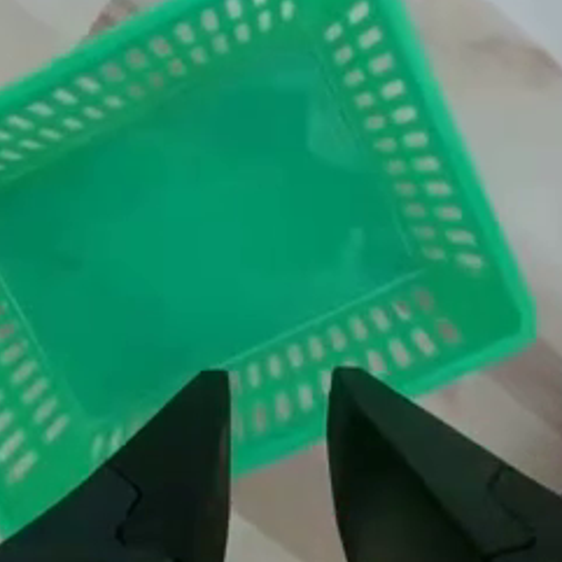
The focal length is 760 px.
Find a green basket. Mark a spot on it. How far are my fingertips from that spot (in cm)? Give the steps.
Where the fingertips would meet: pixel (282, 404), depth ≈ 10.9 cm
Green basket: pixel (197, 206), depth ≈ 24.6 cm
Forward = object depth - fingertip depth = 24.6 - 10.9 = 13.7 cm
Right of the fingertips ≈ -1.4 cm
Down from the fingertips ≈ -4.1 cm
Straight-line distance = sqrt(forward^2 + right^2 + down^2) = sqrt(13.7^2 + (-1.4)^2 + (-4.1)^2) = 14.4 cm
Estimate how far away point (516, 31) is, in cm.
23.0
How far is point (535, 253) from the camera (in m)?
0.242
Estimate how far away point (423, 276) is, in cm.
24.1
